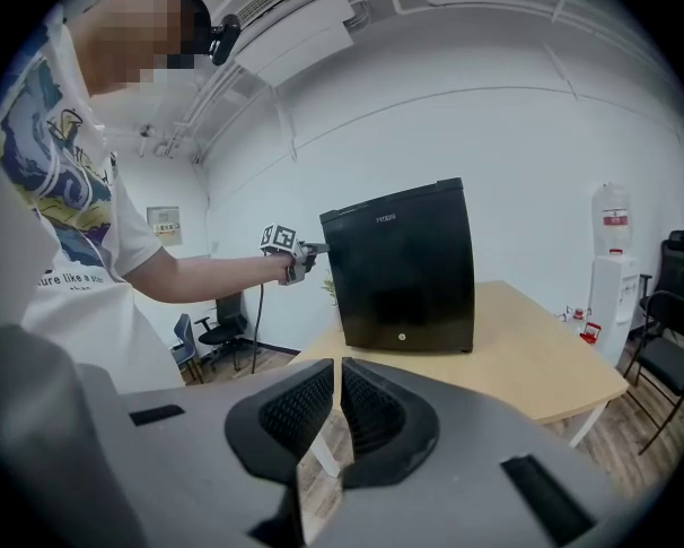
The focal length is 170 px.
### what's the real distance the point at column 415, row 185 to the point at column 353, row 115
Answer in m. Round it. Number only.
0.81

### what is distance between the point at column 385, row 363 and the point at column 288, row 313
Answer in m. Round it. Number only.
1.51

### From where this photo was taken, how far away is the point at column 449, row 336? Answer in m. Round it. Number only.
0.42

